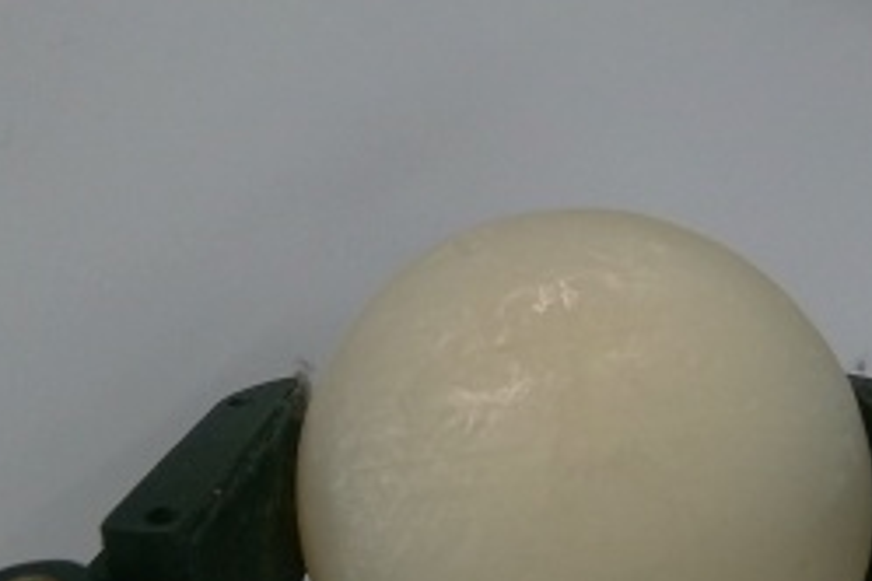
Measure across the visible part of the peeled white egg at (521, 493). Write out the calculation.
True span ~ 6.2 cm
Opposite edges: (299, 493), (870, 493)
Apparent span = 870 - 299 = 571 px
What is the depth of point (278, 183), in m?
0.19
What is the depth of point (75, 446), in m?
0.16
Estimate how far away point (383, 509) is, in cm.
7.7
